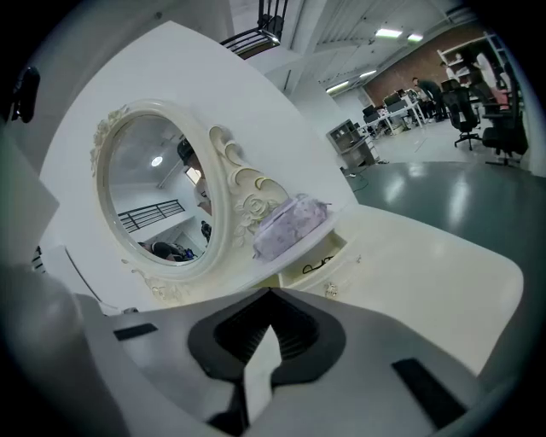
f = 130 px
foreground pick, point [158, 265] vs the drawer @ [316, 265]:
the drawer @ [316, 265]
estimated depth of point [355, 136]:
268.4 cm
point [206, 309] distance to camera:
6.8 cm
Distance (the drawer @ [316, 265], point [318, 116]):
370.3 cm
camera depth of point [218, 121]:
27.4 cm
